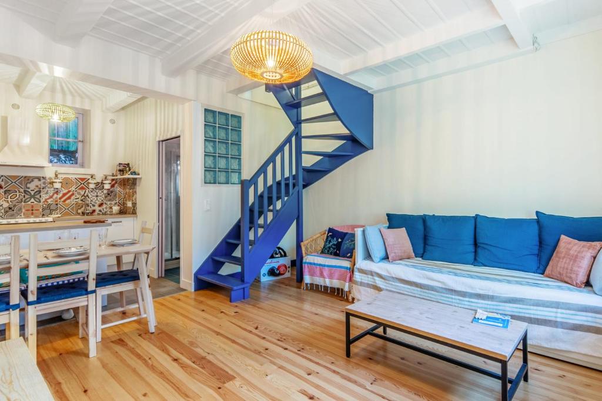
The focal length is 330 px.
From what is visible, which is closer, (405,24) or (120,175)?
(405,24)

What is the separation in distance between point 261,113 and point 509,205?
3466 mm

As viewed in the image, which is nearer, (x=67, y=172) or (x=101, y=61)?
(x=101, y=61)

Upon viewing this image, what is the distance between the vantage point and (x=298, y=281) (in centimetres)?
441

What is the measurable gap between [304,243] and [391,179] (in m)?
1.44

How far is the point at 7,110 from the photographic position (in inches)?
183

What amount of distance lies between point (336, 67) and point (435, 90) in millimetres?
1265

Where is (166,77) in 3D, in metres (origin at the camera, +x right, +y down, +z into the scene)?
(-1.54, -1.40, 3.72)

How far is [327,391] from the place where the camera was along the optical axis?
2.01 meters

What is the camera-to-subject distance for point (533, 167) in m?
3.26

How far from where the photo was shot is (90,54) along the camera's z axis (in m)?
3.10

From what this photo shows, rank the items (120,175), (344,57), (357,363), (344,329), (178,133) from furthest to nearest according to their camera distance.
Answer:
(120,175) → (178,133) → (344,57) → (344,329) → (357,363)

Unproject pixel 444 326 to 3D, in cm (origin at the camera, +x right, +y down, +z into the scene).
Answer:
(89, 79, 203)

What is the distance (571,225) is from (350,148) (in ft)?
8.33

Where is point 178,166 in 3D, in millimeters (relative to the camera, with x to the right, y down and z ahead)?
(-2103, -585, 5594)

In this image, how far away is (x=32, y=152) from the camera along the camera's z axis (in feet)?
15.6

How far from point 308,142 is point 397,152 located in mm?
1628

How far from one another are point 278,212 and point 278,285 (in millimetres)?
1035

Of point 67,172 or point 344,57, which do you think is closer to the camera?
point 344,57

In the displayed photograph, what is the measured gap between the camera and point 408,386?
2062mm

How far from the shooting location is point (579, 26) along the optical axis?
9.73ft

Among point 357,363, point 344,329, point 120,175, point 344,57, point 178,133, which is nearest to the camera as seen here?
point 357,363

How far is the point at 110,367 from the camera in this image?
2299 mm
